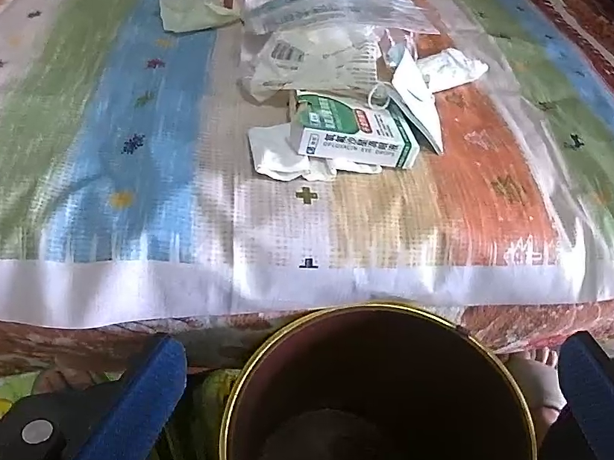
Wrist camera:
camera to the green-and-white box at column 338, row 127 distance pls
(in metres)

Close to 0.353 metres.

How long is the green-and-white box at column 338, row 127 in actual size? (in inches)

Probably 4.1 inches.

